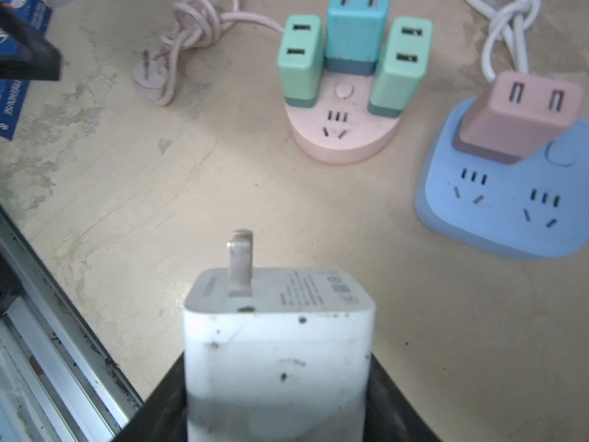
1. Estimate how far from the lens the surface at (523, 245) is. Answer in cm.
Approximately 17.1cm.
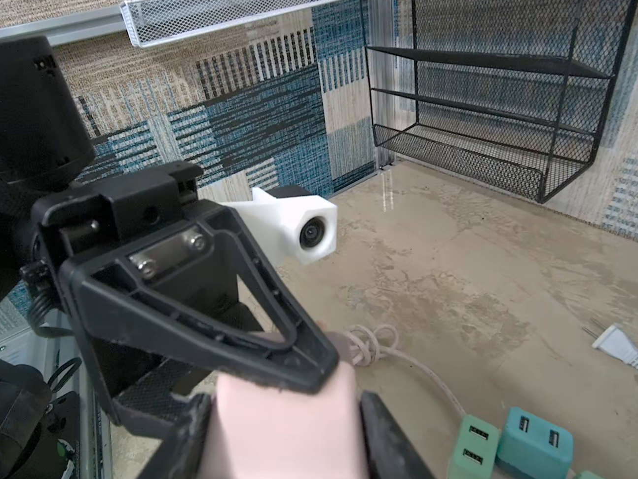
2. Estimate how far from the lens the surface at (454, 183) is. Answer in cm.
Approximately 70.0cm.
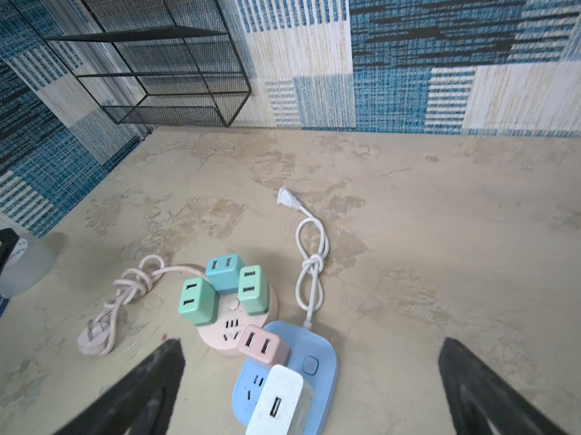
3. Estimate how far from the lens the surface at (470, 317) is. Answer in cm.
Approximately 29.0cm.
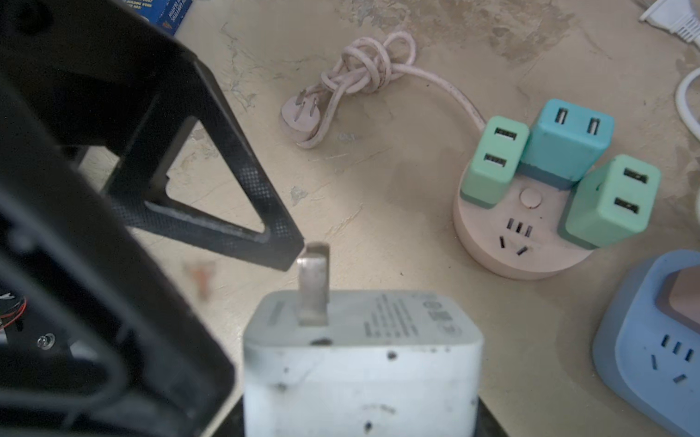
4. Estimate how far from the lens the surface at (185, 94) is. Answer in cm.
Approximately 11.3cm.
